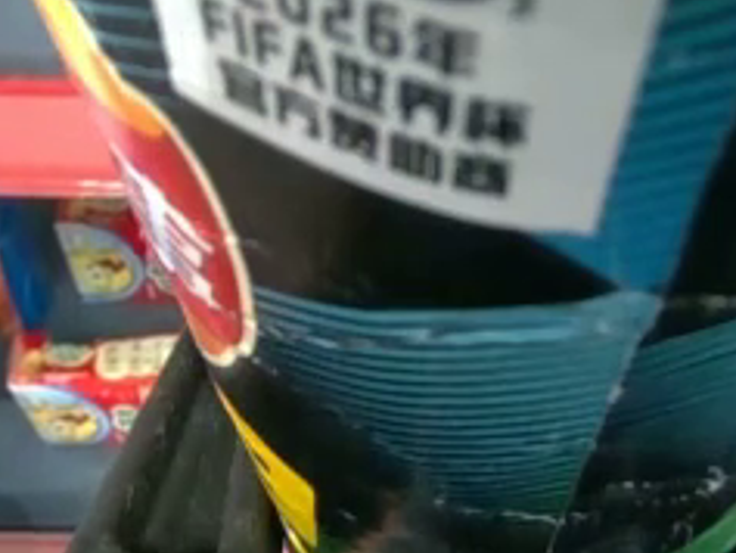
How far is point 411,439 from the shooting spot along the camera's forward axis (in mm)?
62

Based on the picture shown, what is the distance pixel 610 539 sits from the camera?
7.0 centimetres

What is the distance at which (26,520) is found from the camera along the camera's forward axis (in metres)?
0.649

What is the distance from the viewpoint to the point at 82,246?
0.669 metres

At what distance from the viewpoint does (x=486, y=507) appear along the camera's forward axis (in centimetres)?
6.7

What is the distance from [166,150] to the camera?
0.050m

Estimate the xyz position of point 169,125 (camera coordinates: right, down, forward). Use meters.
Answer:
(-0.009, -0.007, 0.048)

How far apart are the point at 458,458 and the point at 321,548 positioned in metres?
0.026

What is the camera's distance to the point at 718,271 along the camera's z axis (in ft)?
0.153

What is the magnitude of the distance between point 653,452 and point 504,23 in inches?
1.28

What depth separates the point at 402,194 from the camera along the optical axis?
45mm

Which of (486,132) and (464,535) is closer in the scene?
(486,132)

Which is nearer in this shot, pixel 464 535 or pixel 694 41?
pixel 694 41

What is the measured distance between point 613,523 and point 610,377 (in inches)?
0.74

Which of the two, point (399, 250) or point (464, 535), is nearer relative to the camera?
point (399, 250)

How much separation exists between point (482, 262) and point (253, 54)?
1.4cm

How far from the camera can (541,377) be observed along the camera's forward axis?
5.4 centimetres

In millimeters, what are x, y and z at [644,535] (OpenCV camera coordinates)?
(19, 18, 70)

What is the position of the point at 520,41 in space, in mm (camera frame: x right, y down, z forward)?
(6, -9, 38)

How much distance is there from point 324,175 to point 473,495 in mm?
29
